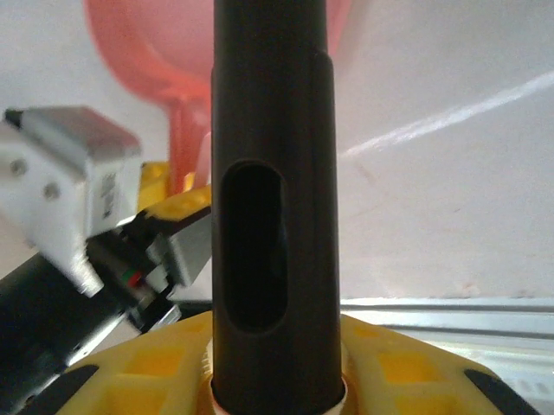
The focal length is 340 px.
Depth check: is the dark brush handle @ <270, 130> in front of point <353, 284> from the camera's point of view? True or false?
true
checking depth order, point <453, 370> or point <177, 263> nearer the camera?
point <453, 370>
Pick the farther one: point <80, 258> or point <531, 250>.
The farther one is point <531, 250>.
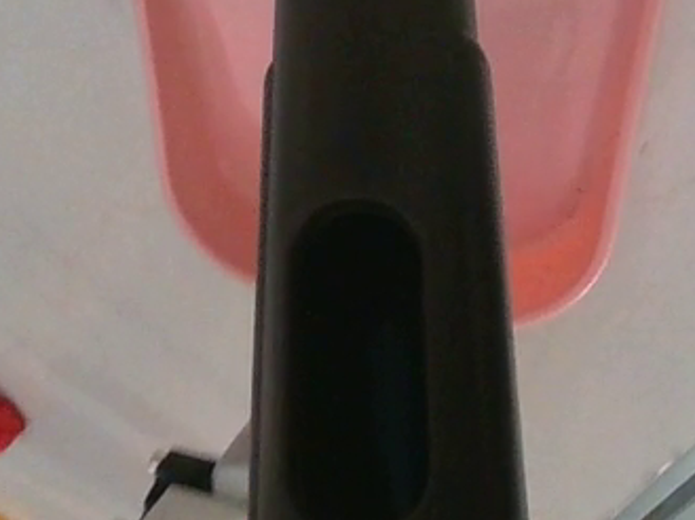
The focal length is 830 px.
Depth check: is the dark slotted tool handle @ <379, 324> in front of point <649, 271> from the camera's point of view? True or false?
true
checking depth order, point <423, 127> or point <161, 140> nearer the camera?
point <423, 127>
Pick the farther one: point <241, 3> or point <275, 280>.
The farther one is point <241, 3>.
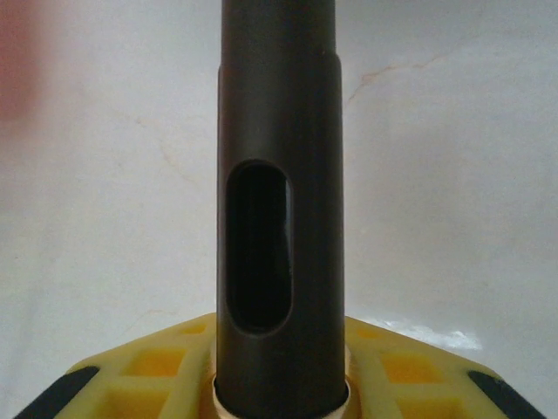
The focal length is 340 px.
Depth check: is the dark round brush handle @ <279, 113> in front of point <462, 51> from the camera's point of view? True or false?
true
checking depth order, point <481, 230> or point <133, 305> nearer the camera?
point <481, 230>
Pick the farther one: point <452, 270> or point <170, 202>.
The farther one is point <170, 202>.
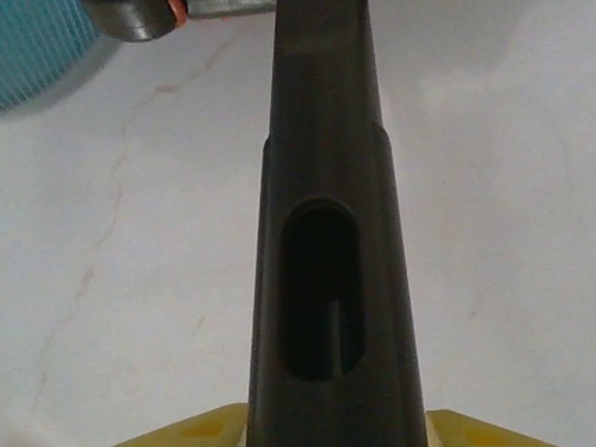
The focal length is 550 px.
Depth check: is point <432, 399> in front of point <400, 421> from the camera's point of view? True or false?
false
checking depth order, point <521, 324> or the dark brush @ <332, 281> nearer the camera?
the dark brush @ <332, 281>
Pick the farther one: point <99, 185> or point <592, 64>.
The farther one is point <99, 185>.
